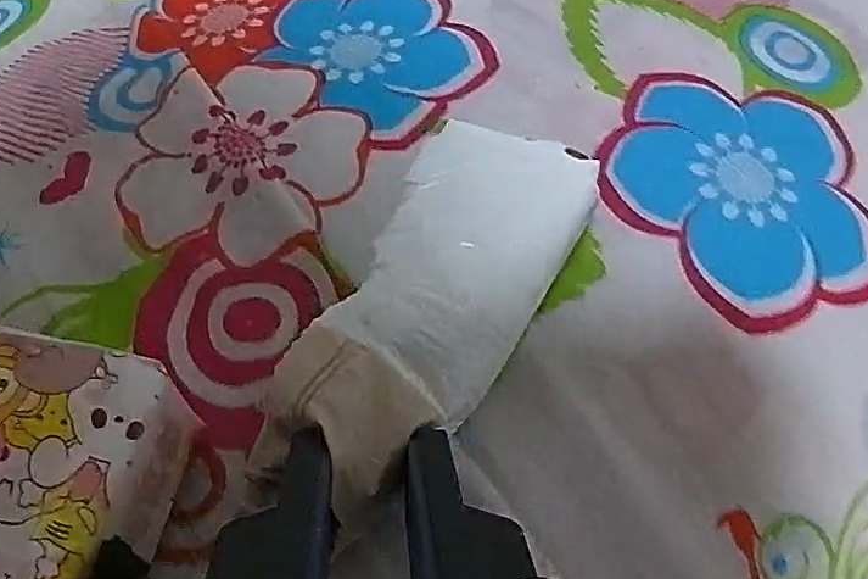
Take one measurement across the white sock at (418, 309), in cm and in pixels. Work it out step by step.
Actual span ≈ 3.1 cm
Endpoints: (365, 273), (504, 366)
Span in the image = √((504 - 365)² + (366 - 273)²) = 167 px
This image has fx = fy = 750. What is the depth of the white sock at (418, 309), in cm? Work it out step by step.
Distance = focal length · actual span / span in the image = 750 · 3.1 / 167 = 13.9 cm
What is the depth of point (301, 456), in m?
0.114
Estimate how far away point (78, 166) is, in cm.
19.5
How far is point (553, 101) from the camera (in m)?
0.194
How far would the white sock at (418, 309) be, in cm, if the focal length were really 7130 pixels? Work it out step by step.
Distance = focal length · actual span / span in the image = 7130 · 3.1 / 167 = 132.4 cm
